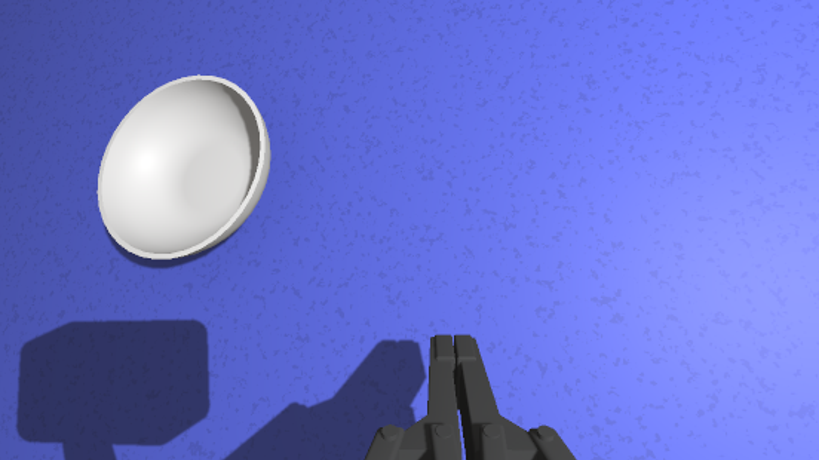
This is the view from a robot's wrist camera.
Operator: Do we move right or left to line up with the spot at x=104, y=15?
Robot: Left!
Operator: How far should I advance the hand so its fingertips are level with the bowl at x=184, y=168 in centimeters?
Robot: About 13.1 cm along the axis.
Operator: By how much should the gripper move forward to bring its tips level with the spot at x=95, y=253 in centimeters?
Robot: Looks like 12.3 cm.
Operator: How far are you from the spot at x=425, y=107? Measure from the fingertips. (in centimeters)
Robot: approx 15.1 cm
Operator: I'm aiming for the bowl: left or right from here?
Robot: The bowl? left.
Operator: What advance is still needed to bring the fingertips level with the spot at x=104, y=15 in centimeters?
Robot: The spot at x=104, y=15 is 22.3 cm ahead.
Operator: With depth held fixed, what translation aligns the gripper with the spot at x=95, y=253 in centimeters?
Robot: 23.5 cm to the left and 0.3 cm up in the tool frame.
